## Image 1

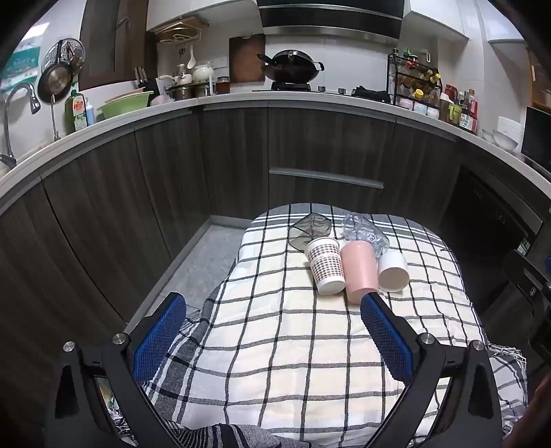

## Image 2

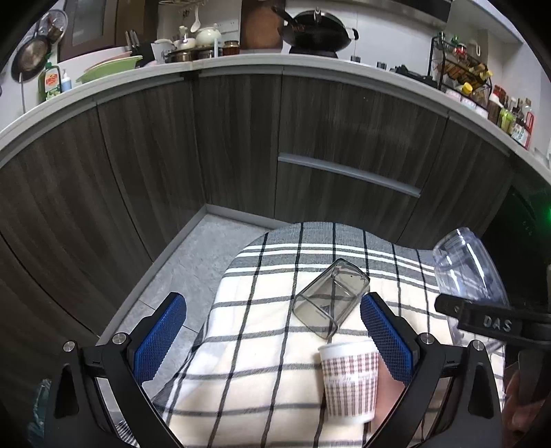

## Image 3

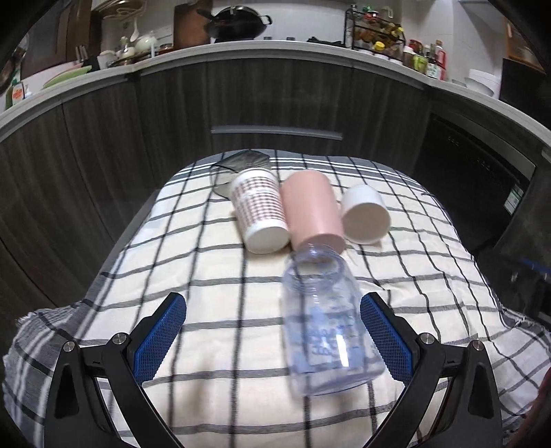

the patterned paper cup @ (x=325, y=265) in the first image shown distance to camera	36.7 centimetres
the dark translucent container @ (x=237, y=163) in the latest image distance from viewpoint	33.2 centimetres
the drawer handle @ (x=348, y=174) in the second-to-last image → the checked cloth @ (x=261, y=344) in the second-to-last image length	68.9 centimetres
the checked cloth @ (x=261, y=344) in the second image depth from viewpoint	24.2 centimetres
